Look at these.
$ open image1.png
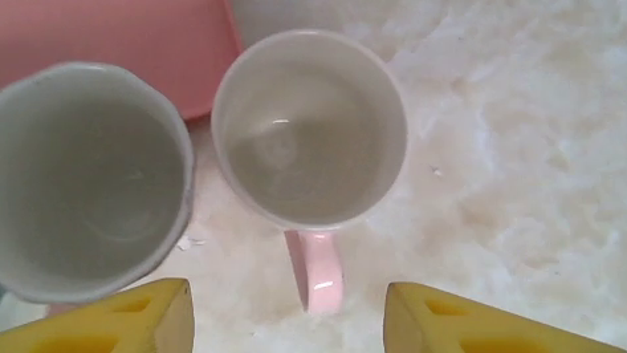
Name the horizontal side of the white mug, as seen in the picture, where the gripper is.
right
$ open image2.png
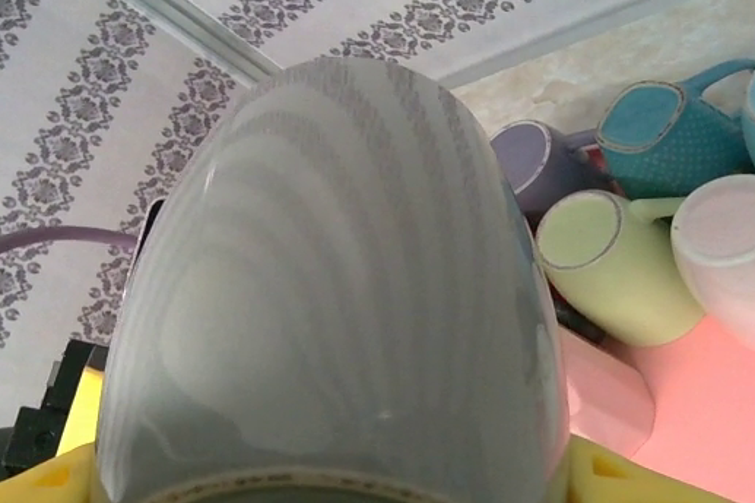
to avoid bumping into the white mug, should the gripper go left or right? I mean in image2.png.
left
